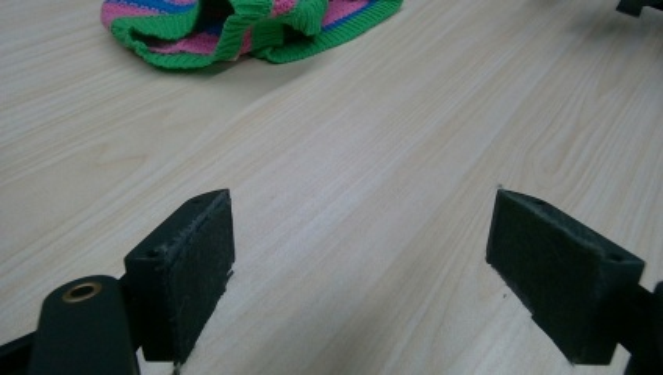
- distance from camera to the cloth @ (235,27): 198 mm.
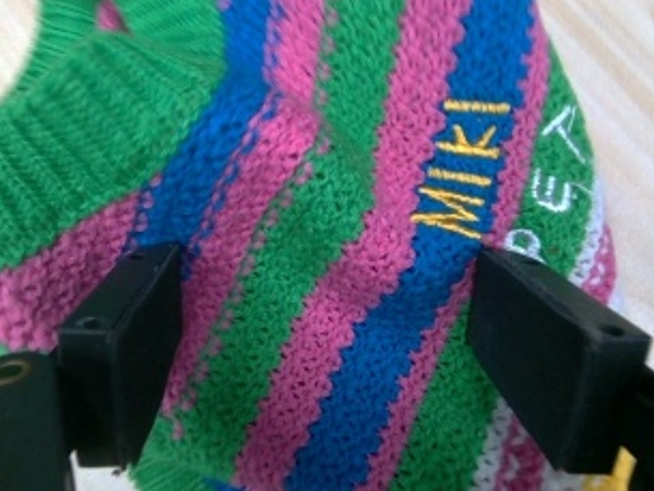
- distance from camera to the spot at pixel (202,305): 89 mm.
